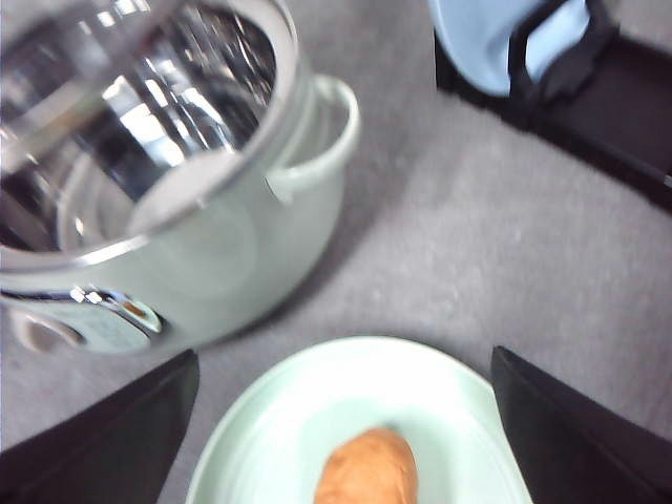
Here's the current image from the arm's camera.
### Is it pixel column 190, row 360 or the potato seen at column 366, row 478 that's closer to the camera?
pixel column 190, row 360

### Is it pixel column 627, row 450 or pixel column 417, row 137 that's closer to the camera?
pixel column 627, row 450

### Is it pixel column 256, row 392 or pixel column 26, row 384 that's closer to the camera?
pixel column 256, row 392

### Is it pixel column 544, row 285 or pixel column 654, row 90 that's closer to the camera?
pixel column 544, row 285

